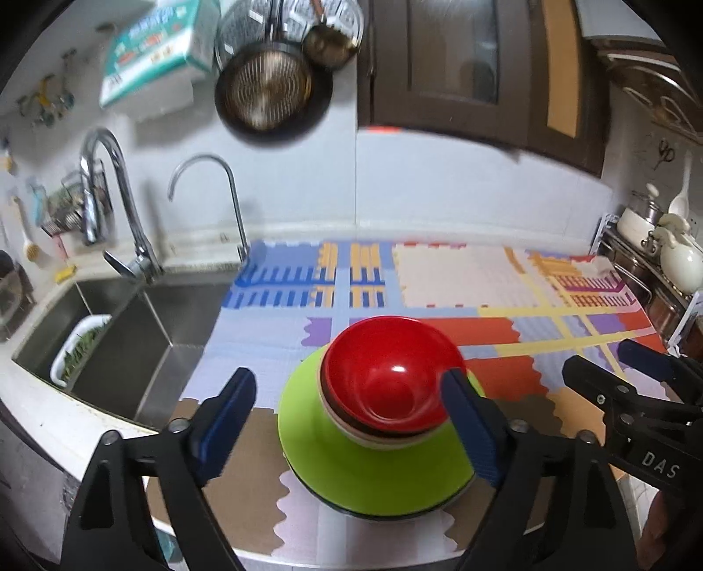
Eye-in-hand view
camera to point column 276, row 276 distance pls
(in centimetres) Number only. 47.3
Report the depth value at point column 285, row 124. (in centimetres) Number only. 39.0
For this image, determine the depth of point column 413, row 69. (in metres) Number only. 0.393
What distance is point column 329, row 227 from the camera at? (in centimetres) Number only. 54.4
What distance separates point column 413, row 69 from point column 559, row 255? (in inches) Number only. 22.5
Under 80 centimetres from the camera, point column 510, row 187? Yep
